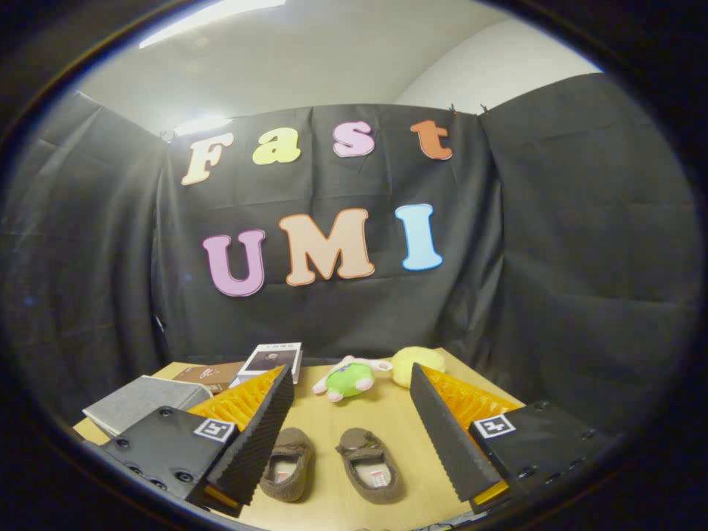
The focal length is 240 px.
Which of the brown carton seen at (212, 374) or the surface at (304, 284) is the shorter distance from the camera? -> brown carton seen at (212, 374)
Depth estimate for the wooden worktop seen at (395, 413), please. In centimetres, please. Just the number. -> 48.3
distance from camera to the white box seen at (273, 359) in centimetres? Just the number. -> 66.7
Depth to the green plush toy seen at (349, 377), please. In centimetres, please. Just the number. -> 55.9
How far from the yellow plush seen at (413, 355) is the brown carton seen at (212, 374) in centimetres? Just the number. -> 64.3
In this picture, how far from the camera is the yellow plush seen at (413, 355) in centimetres? Just the number. -> 64.1
The surface at (304, 284) from the wooden worktop seen at (395, 413), distance in centimetres? Just the number. -> 69.2
Say the depth of the surface at (363, 259). In centimetres, please. Just the number. -> 101.1
